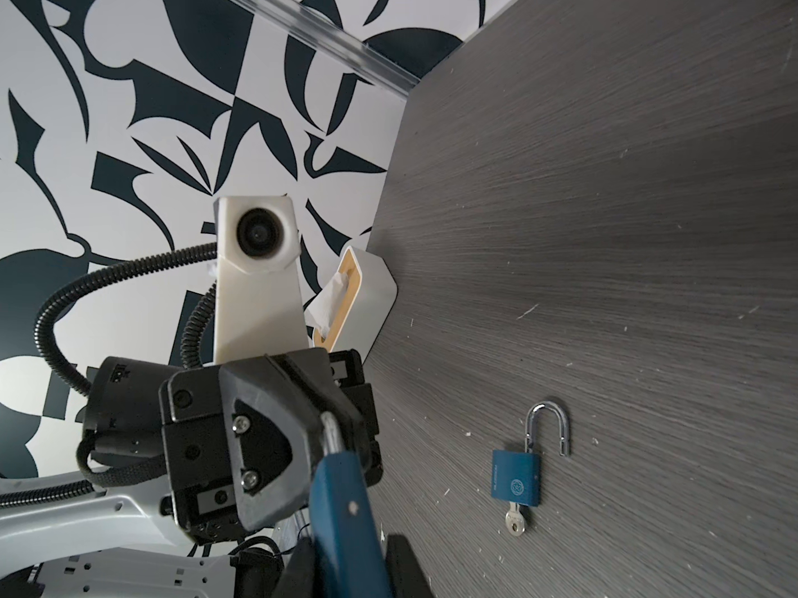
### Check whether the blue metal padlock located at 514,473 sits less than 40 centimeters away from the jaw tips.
Yes.

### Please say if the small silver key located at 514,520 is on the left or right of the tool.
Right.

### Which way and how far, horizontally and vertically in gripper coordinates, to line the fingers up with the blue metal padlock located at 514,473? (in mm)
122 millimeters to the right, 122 millimeters down.

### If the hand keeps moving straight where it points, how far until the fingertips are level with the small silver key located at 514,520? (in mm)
About 129 millimeters.

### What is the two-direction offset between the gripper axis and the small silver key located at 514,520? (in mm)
121 millimeters to the right, 150 millimeters down.

